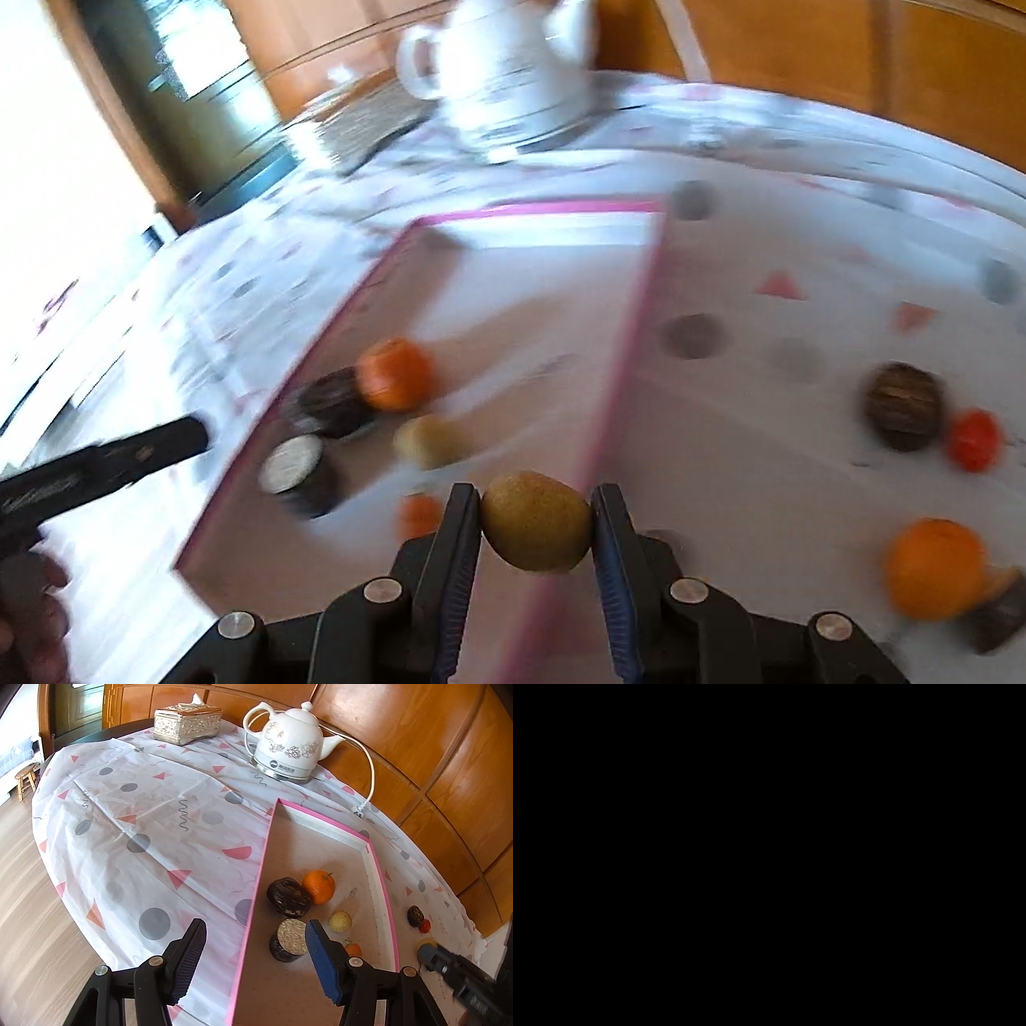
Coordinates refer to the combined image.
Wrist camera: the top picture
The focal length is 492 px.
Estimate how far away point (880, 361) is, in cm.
20.4
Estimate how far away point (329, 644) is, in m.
0.060
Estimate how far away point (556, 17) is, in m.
0.370
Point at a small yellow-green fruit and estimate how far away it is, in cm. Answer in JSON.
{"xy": [536, 521], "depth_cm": 10.5}
